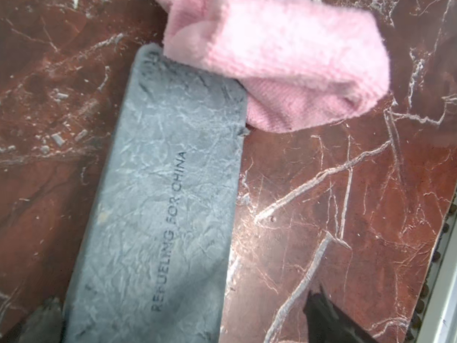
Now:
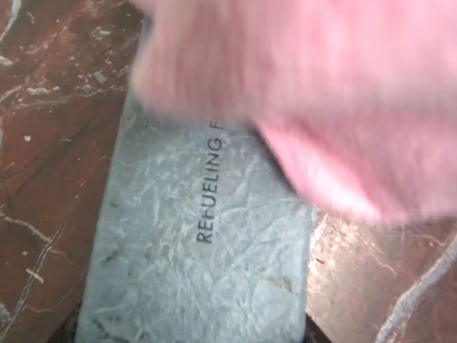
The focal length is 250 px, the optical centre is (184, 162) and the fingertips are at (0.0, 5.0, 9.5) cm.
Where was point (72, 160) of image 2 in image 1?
[30, 219]
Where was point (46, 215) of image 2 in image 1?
[4, 273]
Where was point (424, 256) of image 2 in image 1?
[294, 279]
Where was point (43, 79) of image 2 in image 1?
out of view
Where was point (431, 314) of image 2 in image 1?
[296, 317]
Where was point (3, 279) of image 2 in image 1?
out of view
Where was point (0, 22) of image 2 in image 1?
out of view
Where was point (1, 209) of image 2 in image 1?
out of view
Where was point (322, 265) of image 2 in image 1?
[234, 292]
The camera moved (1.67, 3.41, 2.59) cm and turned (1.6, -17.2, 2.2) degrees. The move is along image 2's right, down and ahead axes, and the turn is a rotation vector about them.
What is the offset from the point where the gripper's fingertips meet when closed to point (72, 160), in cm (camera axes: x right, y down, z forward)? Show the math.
In image 1: (30, 219)
Lens distortion: small
With the camera's turn undone = (30, 219) rotated by (-1.6, 17.2, -2.2) degrees = (121, 223)
Shift in y = 223 - 160 = 63 px
Pixels from centre = 223 - 162 = 61 px
Depth = (focal length * move down - pixels from centre * move ahead) / shift = (250 * 3.41 - 61 * 2.59) / 63 = (852.5 - 157.99) / 63 = 694.51 / 63 = 11.0 cm
Right of the camera = (x - centre x) * depth / focal length = (72 - 184) * 11.0 / 250 = -4.9 cm
Down from the camera = (y - centre y) * depth / focal length = (160 - 162) * 11.0 / 250 = -0.1 cm
From the fingertips = (right, down, depth) - fingertips = (-4.9, -0.1, 11.0) - (0.0, 5.0, 9.5) = (-4.9, -5.1, 1.5) cm
Is that point where the fingertips would close? no
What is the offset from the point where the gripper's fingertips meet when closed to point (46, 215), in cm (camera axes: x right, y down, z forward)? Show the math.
In image 1: (4, 273)
Lens distortion: small
With the camera's turn undone = (4, 273) rotated by (-1.6, 17.2, -2.2) degrees = (102, 269)
Shift in x = 102 - 46 = 56 px
Pixels from centre = 102 - 184 = -82 px
Depth = (focal length * move right - pixels from centre * move ahead) / shift = (250 * 1.67 - (-82) * 2.59) / 56 = (417.5 - (-212.38)) / 56 = 629.88 / 56 = 11.2 cm
Right of the camera: about -6.2 cm
Down from the camera: about 2.2 cm
From the fingertips = (right, down, depth) - fingertips = (-6.2, 2.2, 11.2) - (0.0, 5.0, 9.5) = (-6.2, -2.8, 1.7) cm
Is that point where the fingertips would close? no
